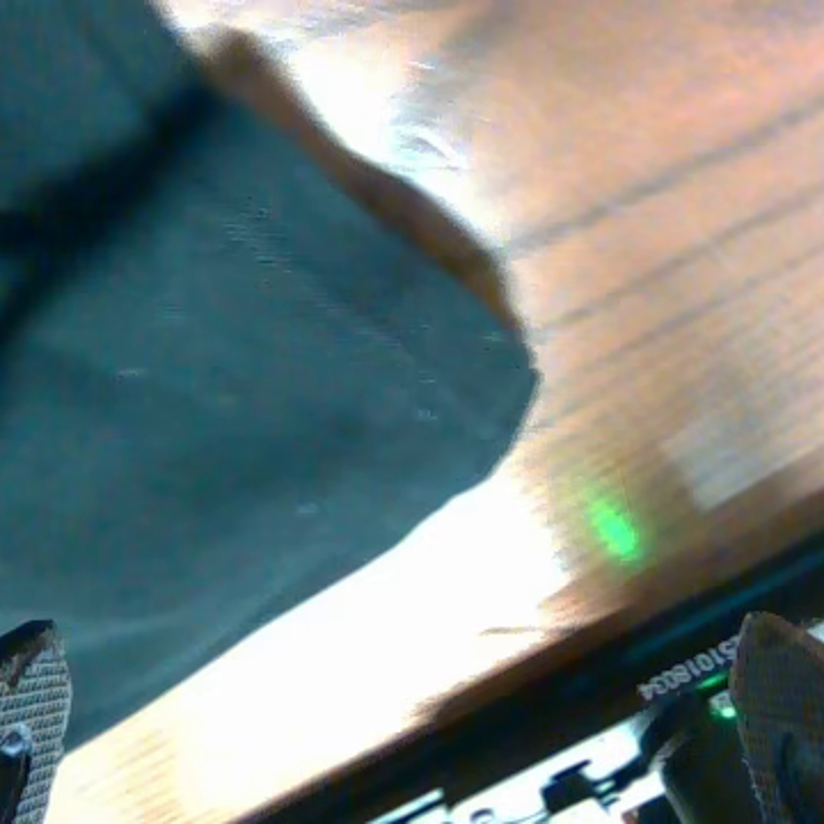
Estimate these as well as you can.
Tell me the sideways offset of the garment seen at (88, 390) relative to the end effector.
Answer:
Left by 5.8 centimeters
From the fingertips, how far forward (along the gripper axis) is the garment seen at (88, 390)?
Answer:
5.6 centimeters
